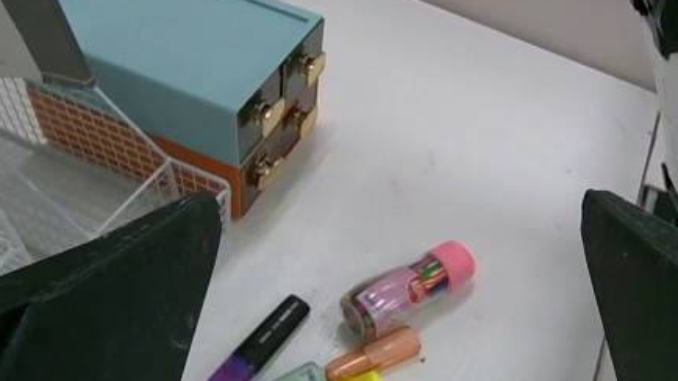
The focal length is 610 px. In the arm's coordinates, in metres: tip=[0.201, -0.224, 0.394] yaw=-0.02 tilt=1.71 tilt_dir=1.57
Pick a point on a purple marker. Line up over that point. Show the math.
Purple marker: pixel (264, 342)
Spot straight below the gripper: below the picture
Offset right in the picture ≈ -0.068 m
Offset up in the picture ≈ 0.156 m
Picture right, in the arm's axes = (cos(yaw), sin(yaw)) = (cos(-0.02), sin(-0.02)) = (1.000, -0.020)
Picture up, in the arm's axes = (-sin(yaw), cos(yaw)) = (0.020, 1.000)
Move = offset right · picture right + offset up · picture up = -0.068 · (1.000, -0.020) + 0.156 · (0.020, 1.000) = (-0.065, 0.157) m
Target = tip + move = (0.201, -0.224) + (-0.065, 0.157) = (0.136, -0.067) m
Length of the move = √((-0.065)² + 0.157²) = 0.170 m
Lined up before moving (within 0.02 m)? 0.170 ≥ 0.02, so no
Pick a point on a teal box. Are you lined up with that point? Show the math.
Teal box: pixel (202, 58)
Spot straight below the gripper: below the picture
Offset right in the picture ≈ -0.153 m
Offset up in the picture ≈ 0.346 m
Picture right, in the arm's axes = (cos(yaw), sin(yaw)) = (cos(-0.02), sin(-0.02)) = (1.000, -0.020)
Picture up, in the arm's axes = (-sin(yaw), cos(yaw)) = (0.020, 1.000)
Move = offset right · picture right + offset up · picture up = -0.153 · (1.000, -0.020) + 0.346 · (0.020, 1.000) = (-0.146, 0.349) m
Target = tip + move = (0.201, -0.224) + (-0.146, 0.349) = (0.055, 0.125) m
Length of the move = √((-0.146)² + 0.349²) = 0.378 m
Lined up (within 0.02 m)? 0.378 ≥ 0.02, so no
